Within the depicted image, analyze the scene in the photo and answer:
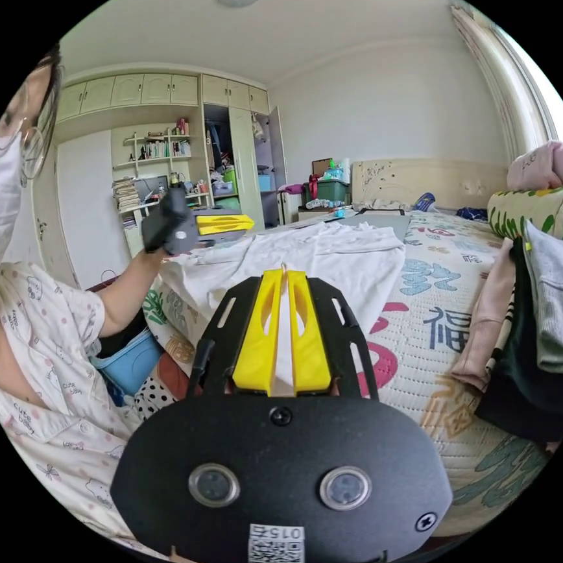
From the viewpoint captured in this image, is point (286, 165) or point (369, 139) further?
point (286, 165)

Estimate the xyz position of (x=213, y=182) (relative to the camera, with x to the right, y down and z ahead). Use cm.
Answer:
(-122.5, -176.4, 285.9)

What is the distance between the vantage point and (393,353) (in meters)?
0.209

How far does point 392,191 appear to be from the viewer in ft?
7.287

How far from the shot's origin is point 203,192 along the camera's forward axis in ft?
9.037

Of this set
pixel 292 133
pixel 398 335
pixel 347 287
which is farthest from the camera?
pixel 292 133

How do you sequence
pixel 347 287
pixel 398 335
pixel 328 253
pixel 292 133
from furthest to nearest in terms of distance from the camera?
pixel 292 133 → pixel 328 253 → pixel 347 287 → pixel 398 335

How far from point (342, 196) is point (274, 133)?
2.191 meters

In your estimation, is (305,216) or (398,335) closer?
(398,335)

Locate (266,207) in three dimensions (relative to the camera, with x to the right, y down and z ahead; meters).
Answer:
(-0.345, -1.722, 4.054)

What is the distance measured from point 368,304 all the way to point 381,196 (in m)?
2.840

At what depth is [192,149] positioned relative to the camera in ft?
8.692

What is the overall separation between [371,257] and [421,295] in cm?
18.4

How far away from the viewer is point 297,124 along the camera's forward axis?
111.04 inches

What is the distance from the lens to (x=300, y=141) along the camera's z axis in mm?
2964

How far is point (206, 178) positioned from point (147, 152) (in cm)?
128.5

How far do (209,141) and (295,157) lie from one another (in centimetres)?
170.8

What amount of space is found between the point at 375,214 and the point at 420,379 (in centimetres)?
197.0

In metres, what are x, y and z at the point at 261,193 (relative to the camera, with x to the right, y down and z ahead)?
(-0.458, -2.011, 3.878)

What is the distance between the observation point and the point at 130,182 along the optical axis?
185.0cm

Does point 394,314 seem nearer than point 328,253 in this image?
Yes

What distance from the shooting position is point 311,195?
9.424 ft

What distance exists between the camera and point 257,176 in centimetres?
337.4
